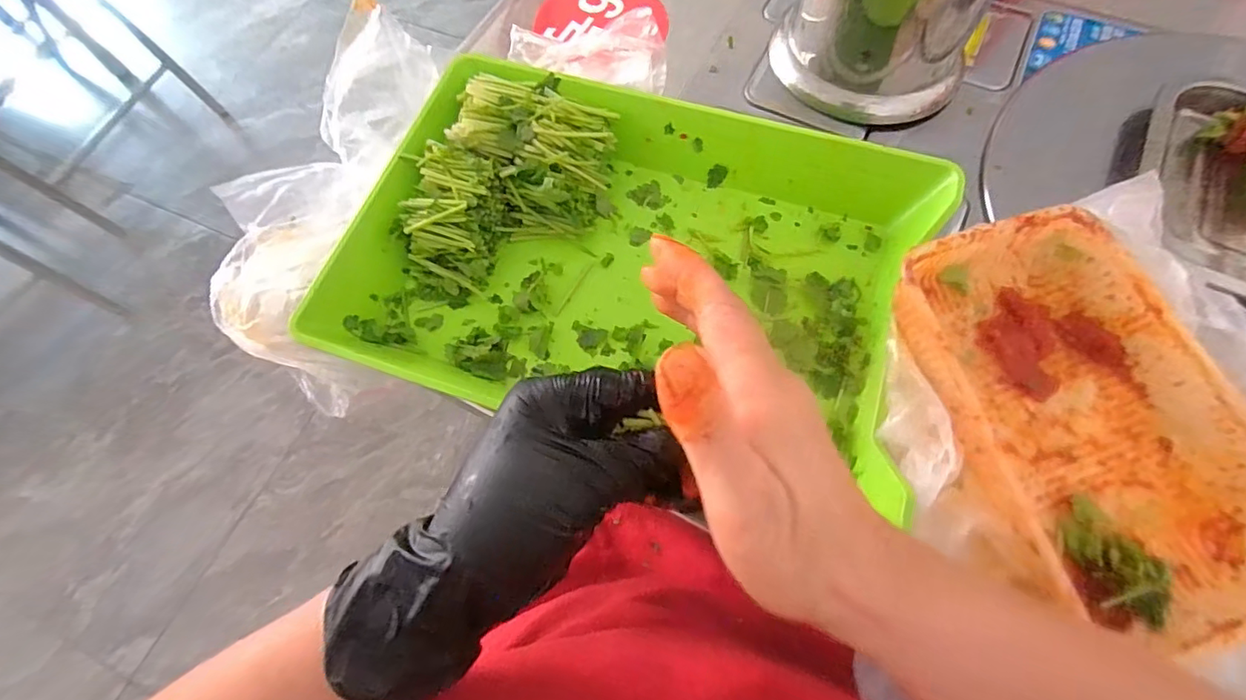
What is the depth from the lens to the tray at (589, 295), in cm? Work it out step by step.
Edges: (289, 321), (915, 504)
Physical size across the view ≈ 41.1 cm
Apparent size = √((915 − 289)² + (504 − 321)²) = 652 px
Focal length ≈ 530 px
Depth = focal length × physical size / apparent size = 530 × 41.1 / 652 = 33.4 cm
